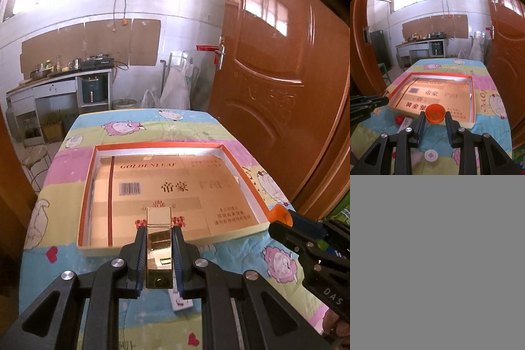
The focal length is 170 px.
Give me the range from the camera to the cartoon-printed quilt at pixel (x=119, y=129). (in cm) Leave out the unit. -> 45.8
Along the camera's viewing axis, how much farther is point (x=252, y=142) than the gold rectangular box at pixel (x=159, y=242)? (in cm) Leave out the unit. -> 66.5
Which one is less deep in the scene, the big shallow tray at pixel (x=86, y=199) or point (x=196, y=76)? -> big shallow tray at pixel (x=86, y=199)
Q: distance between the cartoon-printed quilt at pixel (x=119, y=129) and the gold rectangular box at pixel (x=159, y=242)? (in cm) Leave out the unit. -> 42.7
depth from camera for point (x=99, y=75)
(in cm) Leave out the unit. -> 131.5
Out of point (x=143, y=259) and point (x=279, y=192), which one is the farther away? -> point (x=279, y=192)
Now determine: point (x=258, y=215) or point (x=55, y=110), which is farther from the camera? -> point (x=55, y=110)
